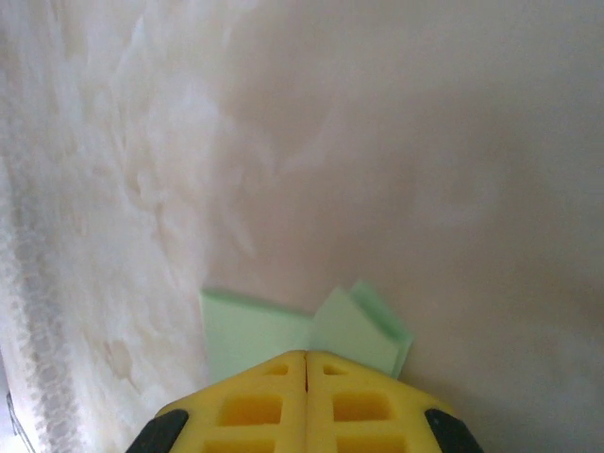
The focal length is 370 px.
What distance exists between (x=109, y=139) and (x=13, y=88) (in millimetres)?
154

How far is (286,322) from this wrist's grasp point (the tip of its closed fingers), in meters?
0.015

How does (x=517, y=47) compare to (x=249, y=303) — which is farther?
(x=249, y=303)

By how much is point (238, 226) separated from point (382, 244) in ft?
0.158

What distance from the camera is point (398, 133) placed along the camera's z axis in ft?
0.233

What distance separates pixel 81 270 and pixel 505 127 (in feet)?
0.775

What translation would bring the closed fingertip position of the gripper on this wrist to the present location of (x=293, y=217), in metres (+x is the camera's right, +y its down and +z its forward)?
(-0.003, -0.039, 0.001)

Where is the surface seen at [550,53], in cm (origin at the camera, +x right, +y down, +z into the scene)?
(3.6, -2.6, 5.3)

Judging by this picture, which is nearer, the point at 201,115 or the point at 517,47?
the point at 517,47

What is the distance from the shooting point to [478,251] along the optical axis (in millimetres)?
65

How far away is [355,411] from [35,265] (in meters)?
0.329

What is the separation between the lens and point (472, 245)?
66 millimetres

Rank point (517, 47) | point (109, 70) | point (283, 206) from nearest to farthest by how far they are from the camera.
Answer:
1. point (517, 47)
2. point (283, 206)
3. point (109, 70)

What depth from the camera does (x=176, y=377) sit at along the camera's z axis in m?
0.158

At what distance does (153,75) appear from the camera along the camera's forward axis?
12.7cm

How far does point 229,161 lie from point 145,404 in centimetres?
15.0

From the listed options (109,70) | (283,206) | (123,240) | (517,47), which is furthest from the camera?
(123,240)

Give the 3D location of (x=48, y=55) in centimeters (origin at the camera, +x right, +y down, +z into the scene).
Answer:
(-13.3, -9.2, 19.3)

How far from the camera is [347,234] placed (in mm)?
84

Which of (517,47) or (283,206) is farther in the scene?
(283,206)

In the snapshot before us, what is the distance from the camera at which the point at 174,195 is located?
132 millimetres

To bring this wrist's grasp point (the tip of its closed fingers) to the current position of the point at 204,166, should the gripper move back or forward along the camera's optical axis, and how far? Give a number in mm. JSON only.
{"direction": "forward", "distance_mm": 23}

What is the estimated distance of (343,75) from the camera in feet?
0.251

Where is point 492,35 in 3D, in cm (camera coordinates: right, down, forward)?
(3.0, -3.1, 5.7)

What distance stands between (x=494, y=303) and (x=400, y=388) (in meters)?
0.024

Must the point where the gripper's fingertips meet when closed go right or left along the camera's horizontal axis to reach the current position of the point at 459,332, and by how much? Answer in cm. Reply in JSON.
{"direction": "right", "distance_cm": 2.9}

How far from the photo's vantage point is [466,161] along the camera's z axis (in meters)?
0.064
